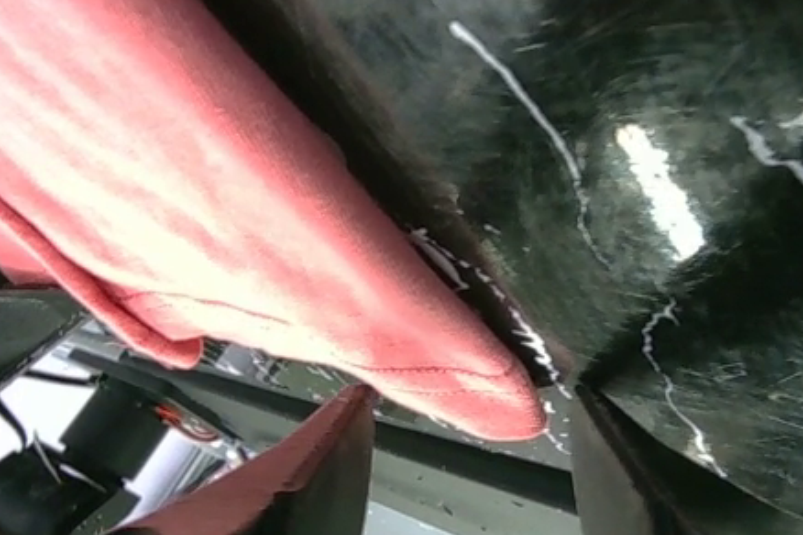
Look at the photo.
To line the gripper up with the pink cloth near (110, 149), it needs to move 2.7 in to the left.
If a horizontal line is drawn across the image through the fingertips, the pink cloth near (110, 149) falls above it.
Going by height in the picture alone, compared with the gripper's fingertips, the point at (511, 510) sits lower.
